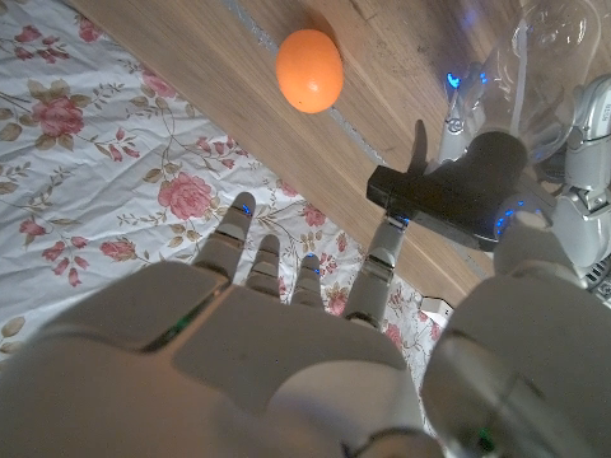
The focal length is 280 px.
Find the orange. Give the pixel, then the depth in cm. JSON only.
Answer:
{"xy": [309, 70], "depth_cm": 29.2}

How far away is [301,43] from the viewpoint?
29.2 centimetres

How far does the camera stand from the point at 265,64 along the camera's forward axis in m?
0.394

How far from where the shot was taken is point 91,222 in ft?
1.563

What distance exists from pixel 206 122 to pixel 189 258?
238 mm

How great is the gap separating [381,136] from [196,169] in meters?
0.343

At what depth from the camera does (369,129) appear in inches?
15.55

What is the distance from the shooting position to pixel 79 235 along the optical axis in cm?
46.8

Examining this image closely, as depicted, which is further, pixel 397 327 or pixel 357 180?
pixel 397 327

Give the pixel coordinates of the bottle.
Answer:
(558, 37)

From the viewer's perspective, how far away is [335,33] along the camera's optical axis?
1.016 ft

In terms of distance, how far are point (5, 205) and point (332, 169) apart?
45.5 centimetres

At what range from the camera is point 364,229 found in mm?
654

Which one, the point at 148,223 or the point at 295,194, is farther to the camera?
the point at 295,194

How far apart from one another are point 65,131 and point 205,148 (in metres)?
0.189

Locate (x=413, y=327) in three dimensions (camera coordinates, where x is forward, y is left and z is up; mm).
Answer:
(788, -317, -267)

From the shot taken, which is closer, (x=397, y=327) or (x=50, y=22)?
(x=50, y=22)

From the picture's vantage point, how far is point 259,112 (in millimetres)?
485

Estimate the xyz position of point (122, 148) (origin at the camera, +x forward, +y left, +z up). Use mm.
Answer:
(508, 286, 118)
